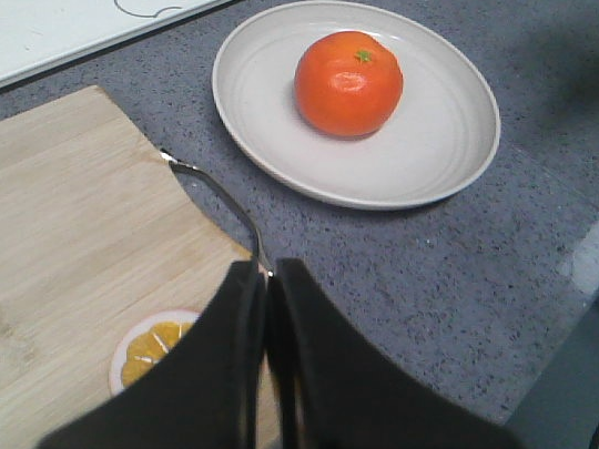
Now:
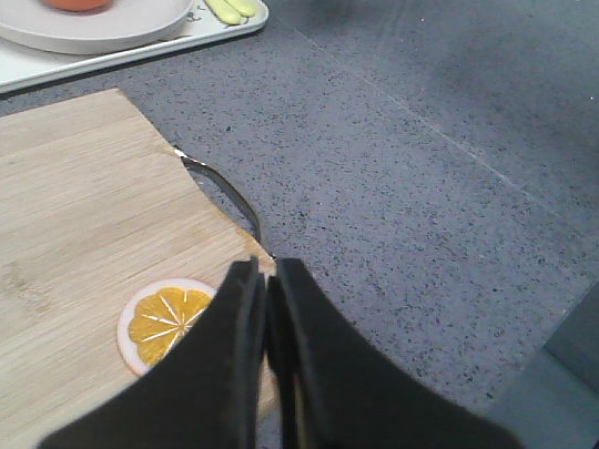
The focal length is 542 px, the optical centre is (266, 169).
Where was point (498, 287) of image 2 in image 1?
[514, 283]
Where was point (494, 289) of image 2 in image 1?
[510, 286]
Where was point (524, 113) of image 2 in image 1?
[543, 70]
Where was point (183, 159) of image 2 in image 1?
[172, 163]
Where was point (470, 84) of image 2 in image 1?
[485, 40]
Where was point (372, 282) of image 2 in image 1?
[380, 288]
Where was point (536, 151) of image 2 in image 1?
[556, 116]
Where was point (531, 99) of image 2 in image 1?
[552, 51]
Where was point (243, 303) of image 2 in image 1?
on the gripper
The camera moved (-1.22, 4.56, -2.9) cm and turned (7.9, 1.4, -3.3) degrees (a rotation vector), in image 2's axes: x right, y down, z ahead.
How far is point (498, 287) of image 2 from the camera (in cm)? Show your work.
In image 1: (514, 283)
Lens distortion: small
Corrected for the turn = (514, 283) rotated by (-7.9, -1.4, 3.3) degrees = (499, 377)
Shift in y = 377 - 287 = 90 px
Pixels from centre = 377 - 169 = 208 px
Depth = (focal length × move down - pixels from centre × move ahead) / shift = (542 × 4.56 - 208 × (-2.9)) / 90 = (2471.52 - (-603.2)) / 90 = 3074.72 / 90 = 34.2 cm
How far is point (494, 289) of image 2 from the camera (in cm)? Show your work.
In image 1: (510, 286)
Lens distortion: small
Corrected for the turn = (510, 286) rotated by (-7.9, -1.4, 3.3) degrees = (495, 380)
Shift in y = 380 - 289 = 91 px
Pixels from centre = 380 - 169 = 211 px
Depth = (focal length × move down - pixels from centre × move ahead) / shift = (542 × 4.56 - 211 × (-2.9)) / 91 = (2471.52 - (-611.9)) / 91 = 3083.42 / 91 = 33.9 cm
